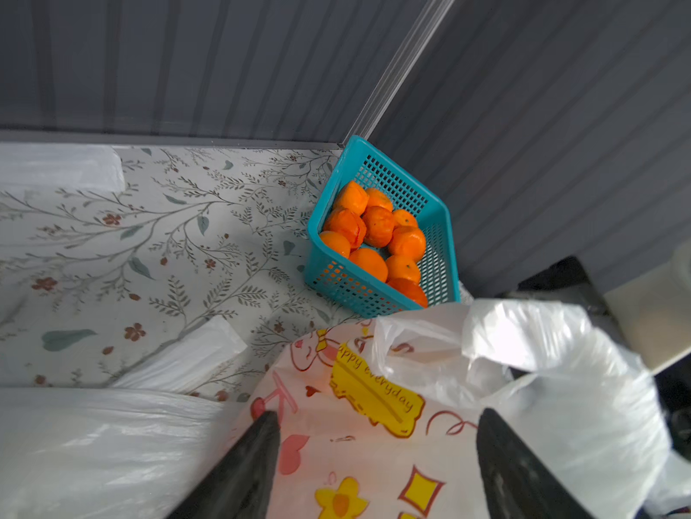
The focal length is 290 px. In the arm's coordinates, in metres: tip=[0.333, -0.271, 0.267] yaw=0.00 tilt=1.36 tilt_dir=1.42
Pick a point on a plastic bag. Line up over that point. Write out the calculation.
Plastic bag: pixel (537, 330)
Where the gripper would land: below the picture
Gap right in the picture ≈ 0.080 m
Gap up in the picture ≈ 0.050 m
Picture right, in the arm's axes = (cos(yaw), sin(yaw)) = (cos(0.00), sin(0.00)) = (1.000, 0.000)
Picture up, in the arm's axes = (-sin(yaw), cos(yaw)) = (0.000, 1.000)
Move = gap right × picture right + gap up × picture up = 0.080 × (1.000, 0.000) + 0.050 × (0.000, 1.000) = (0.080, 0.050) m
Goal = tip + move = (0.333, -0.271) + (0.080, 0.050) = (0.413, -0.221) m
Length of the move = √(0.080² + 0.050²) = 0.094 m
Already lined up (within 0.02 m)? 0.094 ≥ 0.02, so no
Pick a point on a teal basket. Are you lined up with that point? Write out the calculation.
Teal basket: pixel (335, 276)
Where the gripper would land: below the picture
Gap right in the picture ≈ 0.055 m
Gap up in the picture ≈ 0.241 m
Picture right, in the arm's axes = (cos(yaw), sin(yaw)) = (cos(0.00), sin(0.00)) = (1.000, 0.000)
Picture up, in the arm's axes = (-sin(yaw), cos(yaw)) = (0.000, 1.000)
Move = gap right × picture right + gap up × picture up = 0.055 × (1.000, 0.000) + 0.241 × (0.000, 1.000) = (0.055, 0.241) m
Goal = tip + move = (0.333, -0.271) + (0.055, 0.241) = (0.388, -0.030) m
Length of the move = √(0.055² + 0.241²) = 0.247 m
Lined up (within 0.02 m)? 0.247 ≥ 0.02, so no
